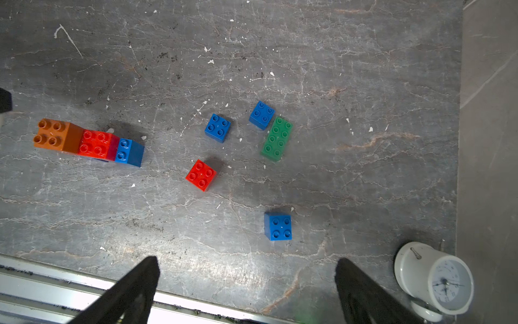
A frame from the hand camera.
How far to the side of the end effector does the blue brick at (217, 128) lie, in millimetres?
Close to 53 millimeters left.

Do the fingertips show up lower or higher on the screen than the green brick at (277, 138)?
The fingertips are lower in the photo.

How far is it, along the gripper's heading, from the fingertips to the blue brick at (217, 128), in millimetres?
Close to 217 millimeters.

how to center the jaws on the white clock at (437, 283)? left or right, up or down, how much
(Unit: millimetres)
Adjust 270 millimeters right and 174 millimeters down.

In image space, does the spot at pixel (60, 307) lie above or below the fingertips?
The spot at pixel (60, 307) appears below the fingertips in the photo.

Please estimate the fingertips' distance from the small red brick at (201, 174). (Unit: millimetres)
Roughly 179 millimeters.

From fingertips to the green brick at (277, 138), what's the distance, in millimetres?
About 223 millimeters.

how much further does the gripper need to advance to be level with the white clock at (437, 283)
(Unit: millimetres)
The white clock at (437, 283): 102 millimeters.

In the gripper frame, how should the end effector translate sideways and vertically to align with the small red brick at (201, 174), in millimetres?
Shift 70 millimeters left and 42 millimeters down.

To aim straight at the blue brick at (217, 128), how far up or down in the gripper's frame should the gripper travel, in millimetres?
Looks like 4 millimeters up.

